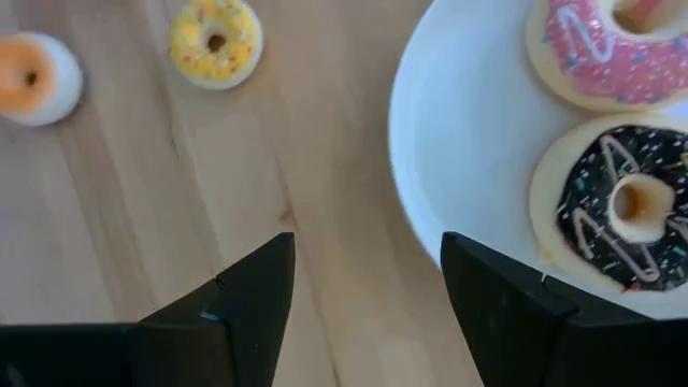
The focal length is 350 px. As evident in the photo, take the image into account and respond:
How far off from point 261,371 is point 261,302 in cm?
1.6

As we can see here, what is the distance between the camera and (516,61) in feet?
0.57

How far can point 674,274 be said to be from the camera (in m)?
0.14

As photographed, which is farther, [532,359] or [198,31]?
[198,31]

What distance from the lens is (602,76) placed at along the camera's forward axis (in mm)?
140

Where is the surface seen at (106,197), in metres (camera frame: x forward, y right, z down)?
(0.197, -0.134, 0.003)

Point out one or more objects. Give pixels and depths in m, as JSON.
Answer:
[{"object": "white plate", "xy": [462, 161], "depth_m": 0.177}]

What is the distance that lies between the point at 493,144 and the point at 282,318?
14.0 centimetres

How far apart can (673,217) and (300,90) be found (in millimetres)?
179

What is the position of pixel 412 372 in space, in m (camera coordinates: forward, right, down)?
(0.184, 0.037, 0.096)

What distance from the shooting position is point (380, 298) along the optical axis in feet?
0.61

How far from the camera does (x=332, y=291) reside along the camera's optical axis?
0.19 metres

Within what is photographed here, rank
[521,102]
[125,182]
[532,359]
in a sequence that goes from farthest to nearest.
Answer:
[125,182] → [521,102] → [532,359]

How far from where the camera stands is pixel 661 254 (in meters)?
0.14

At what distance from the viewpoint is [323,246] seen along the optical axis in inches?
7.39

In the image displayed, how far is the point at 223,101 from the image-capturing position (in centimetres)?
19.2

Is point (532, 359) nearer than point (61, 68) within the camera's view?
Yes

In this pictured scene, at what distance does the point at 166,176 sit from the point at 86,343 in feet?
0.58
